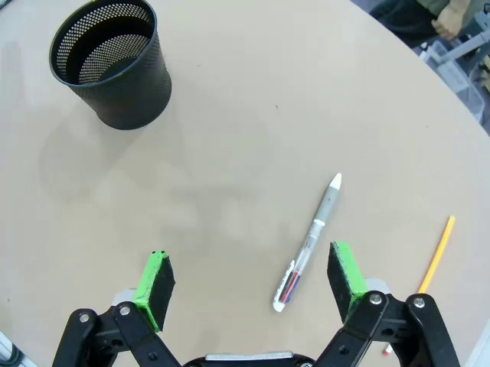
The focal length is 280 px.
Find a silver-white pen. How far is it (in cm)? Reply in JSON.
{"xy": [309, 244], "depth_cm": 25.2}
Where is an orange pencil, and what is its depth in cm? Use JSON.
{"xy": [438, 254], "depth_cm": 27.4}
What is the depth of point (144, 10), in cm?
16.3
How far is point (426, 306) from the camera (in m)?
0.078
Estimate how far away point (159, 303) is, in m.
0.108
